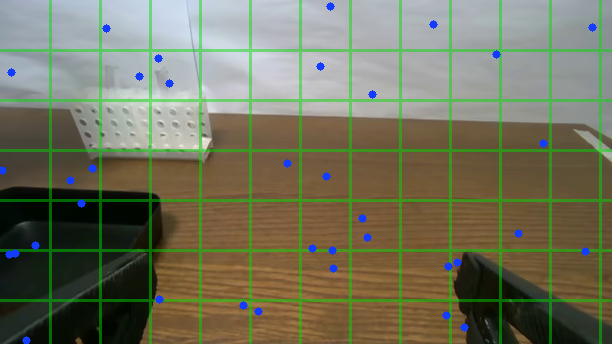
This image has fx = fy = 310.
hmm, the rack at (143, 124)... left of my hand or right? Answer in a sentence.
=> I'm going with left.
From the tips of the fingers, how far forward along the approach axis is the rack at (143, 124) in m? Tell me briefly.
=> Roughly 0.322 meters.
